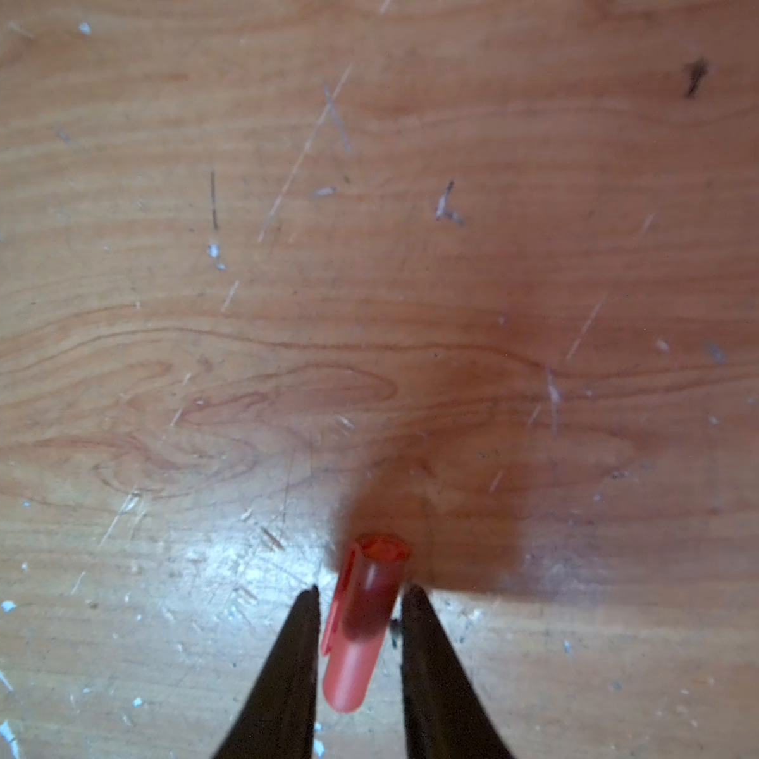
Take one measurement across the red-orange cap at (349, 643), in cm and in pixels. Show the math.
True size ≈ 4.1 cm
Opposite edges: (329, 705), (385, 534)
Size in pixels = √((385 - 329)² + (705 - 534)²) = 180 px
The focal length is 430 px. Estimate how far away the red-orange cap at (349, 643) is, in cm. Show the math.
Distance = focal length × true size / size in pixels = 430 × 4.1 / 180 = 9.8 cm
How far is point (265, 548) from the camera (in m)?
0.109
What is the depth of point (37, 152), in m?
0.099
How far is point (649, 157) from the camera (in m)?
0.079
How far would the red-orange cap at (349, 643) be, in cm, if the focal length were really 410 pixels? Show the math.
Distance = focal length × true size / size in pixels = 410 × 4.1 / 180 = 9.3 cm
